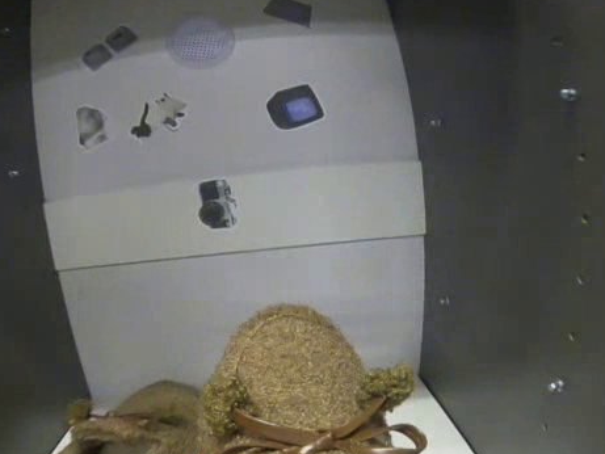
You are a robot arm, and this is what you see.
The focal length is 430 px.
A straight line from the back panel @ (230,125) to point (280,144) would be 4.6 centimeters long.
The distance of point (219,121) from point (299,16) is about 13.9 centimeters.
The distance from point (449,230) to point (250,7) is 28.0 centimeters.
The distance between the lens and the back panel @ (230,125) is 35.1 centimeters.
